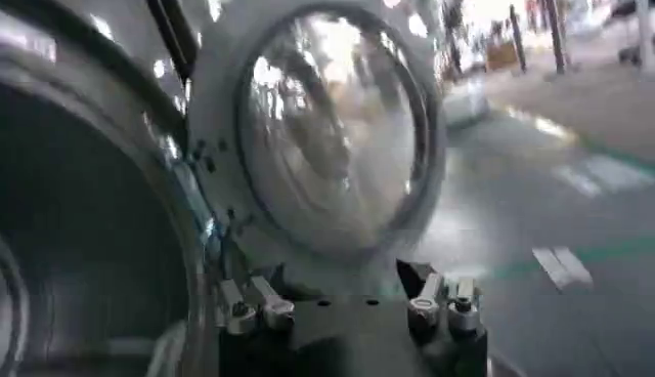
**distance camera the spot at pixel [100, 51]**
about 36.6 cm

**how far between the spot at pixel [133, 47] and the spot at pixel [22, 64]**
about 14.7 cm

**how far is the spot at pixel [80, 66] from the spot at pixel [73, 72] in real life**
about 1.0 cm

